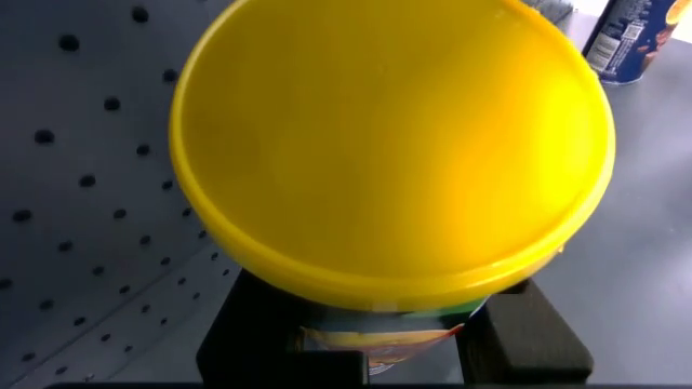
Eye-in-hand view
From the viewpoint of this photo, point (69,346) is 0.20 m away.
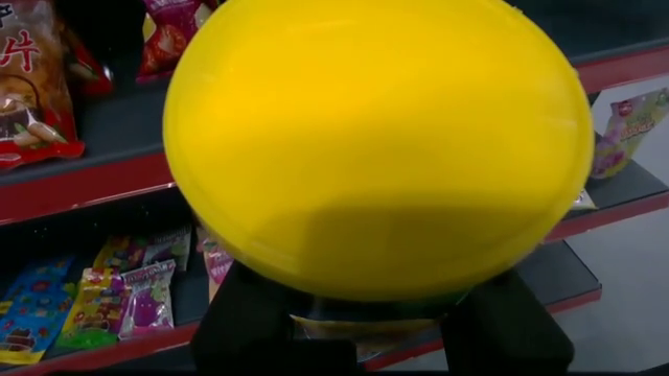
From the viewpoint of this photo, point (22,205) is 0.36 m away.
